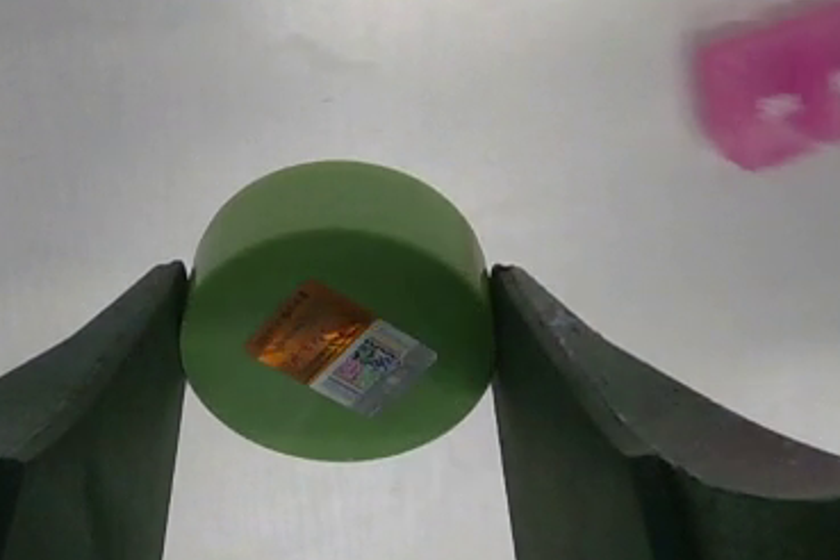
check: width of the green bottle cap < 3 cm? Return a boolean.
False
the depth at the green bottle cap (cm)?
The green bottle cap sits about 13 cm away.
